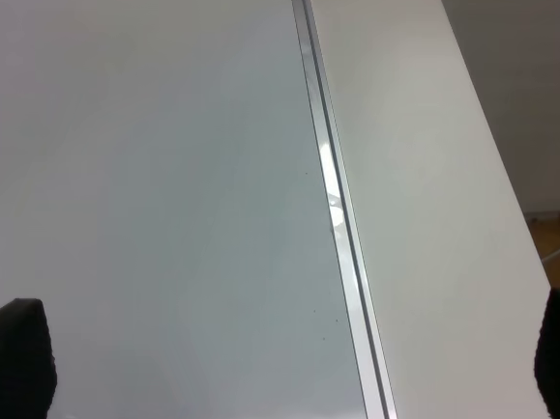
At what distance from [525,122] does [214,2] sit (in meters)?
0.815

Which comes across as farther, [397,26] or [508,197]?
[397,26]

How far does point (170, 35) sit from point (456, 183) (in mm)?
280

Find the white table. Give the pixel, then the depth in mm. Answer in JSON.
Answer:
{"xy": [427, 211], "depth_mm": 438}

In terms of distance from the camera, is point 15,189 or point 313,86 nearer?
point 15,189

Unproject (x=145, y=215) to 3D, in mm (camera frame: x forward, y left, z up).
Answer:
(417, 95, -4)

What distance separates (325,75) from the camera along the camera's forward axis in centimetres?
51.4

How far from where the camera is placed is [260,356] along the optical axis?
14.23 inches

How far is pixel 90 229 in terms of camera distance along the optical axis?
406mm

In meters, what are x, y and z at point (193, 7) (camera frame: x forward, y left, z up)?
(0.556, 0.081, 0.191)

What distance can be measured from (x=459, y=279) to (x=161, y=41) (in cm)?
32.5

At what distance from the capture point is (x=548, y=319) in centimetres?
11.9

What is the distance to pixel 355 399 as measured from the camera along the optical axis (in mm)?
350

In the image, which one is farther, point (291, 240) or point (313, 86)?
point (313, 86)

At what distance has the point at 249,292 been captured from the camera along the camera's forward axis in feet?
1.271

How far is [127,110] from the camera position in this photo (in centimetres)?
47.3

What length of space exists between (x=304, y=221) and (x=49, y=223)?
6.91 inches

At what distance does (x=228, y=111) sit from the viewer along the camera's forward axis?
482 millimetres
